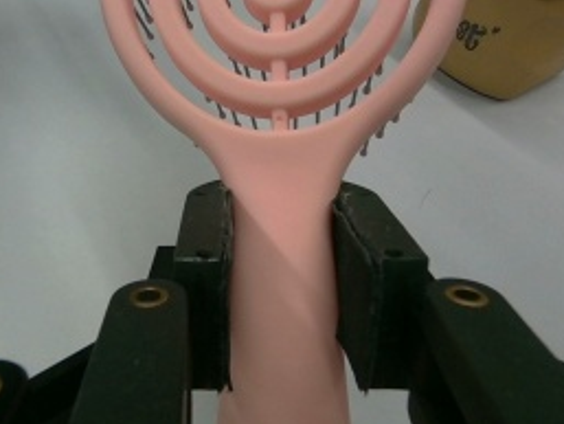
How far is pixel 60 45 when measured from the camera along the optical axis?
0.291 metres

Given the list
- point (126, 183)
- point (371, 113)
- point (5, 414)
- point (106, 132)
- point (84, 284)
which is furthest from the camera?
point (106, 132)

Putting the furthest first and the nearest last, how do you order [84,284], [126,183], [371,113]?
[126,183] → [84,284] → [371,113]

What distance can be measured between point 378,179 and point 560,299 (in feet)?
0.278

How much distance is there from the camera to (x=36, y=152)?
23.5 centimetres

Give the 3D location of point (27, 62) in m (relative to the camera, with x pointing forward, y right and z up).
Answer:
(0.280, -0.159, 0.093)

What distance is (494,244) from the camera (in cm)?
20.6

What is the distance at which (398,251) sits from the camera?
0.074 m

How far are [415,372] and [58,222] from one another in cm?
18.3

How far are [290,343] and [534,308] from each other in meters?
0.146

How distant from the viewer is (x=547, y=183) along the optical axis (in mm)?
226

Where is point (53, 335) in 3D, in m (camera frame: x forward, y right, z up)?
(0.179, -0.088, -0.048)

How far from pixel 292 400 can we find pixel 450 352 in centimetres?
2.8

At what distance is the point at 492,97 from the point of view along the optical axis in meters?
0.259

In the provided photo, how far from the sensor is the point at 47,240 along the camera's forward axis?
0.669 feet

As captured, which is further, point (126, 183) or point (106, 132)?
point (106, 132)

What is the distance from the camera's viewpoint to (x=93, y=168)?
0.752 feet

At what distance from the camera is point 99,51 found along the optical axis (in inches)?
11.28

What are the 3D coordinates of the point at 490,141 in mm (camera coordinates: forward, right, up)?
(241, 101, 35)

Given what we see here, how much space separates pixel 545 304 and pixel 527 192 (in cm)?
5.5

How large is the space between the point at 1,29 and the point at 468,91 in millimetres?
298

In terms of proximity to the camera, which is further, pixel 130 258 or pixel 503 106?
pixel 503 106

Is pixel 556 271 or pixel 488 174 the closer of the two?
pixel 556 271
